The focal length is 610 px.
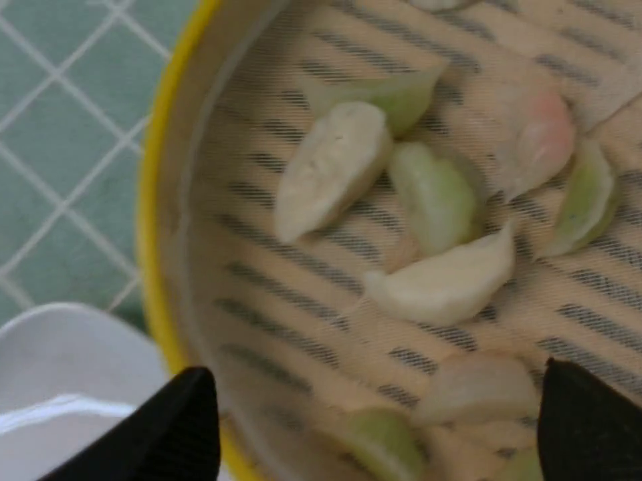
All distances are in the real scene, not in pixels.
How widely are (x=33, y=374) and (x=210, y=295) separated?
9.7 centimetres

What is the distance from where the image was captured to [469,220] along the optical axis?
218 mm

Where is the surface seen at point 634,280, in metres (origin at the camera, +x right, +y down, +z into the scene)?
(0.120, 0.015, 0.227)

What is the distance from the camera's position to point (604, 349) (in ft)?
0.73

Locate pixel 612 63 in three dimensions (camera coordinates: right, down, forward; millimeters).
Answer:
(117, -71, 239)

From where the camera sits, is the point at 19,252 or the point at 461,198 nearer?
the point at 461,198

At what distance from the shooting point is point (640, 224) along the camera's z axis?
0.23 meters

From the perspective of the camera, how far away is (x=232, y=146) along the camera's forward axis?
0.24 metres

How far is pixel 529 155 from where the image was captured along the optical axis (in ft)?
0.73

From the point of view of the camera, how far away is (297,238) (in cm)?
24.1

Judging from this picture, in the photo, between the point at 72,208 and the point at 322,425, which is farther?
the point at 72,208

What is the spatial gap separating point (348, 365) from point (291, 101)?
0.11 meters

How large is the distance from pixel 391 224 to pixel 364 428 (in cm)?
7.8

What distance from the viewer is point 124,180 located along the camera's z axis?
0.28 metres

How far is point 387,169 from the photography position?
230 mm

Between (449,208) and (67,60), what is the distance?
197 mm

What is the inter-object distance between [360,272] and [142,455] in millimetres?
159

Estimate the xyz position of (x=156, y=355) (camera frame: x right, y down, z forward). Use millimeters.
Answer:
(-70, 49, 263)

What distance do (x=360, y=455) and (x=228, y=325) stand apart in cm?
6.9

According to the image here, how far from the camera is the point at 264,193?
244 millimetres
